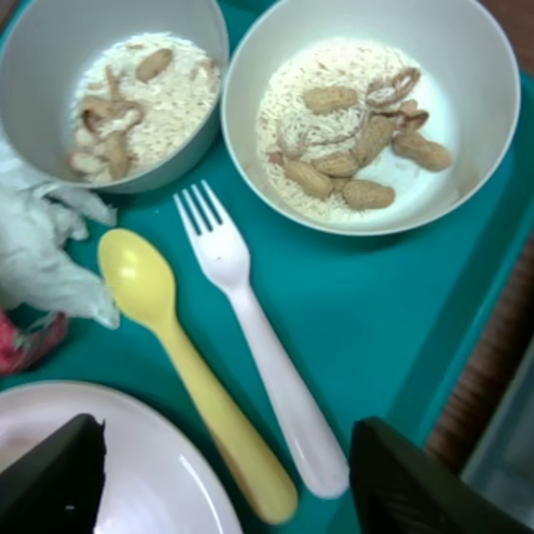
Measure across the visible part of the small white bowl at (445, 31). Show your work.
Actual size ≈ 12.0 cm
Edges: (221, 117), (516, 117)
Apparent size = 516 - 221 = 295 px
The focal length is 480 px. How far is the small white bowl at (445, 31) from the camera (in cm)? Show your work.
Depth = focal length * actual size / apparent size = 480 * 12.0 / 295 = 19.5 cm
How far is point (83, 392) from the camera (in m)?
0.234
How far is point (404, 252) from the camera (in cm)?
23.0
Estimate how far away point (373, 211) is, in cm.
23.1
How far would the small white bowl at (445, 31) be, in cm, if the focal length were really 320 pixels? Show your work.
Depth = focal length * actual size / apparent size = 320 * 12.0 / 295 = 13.0 cm
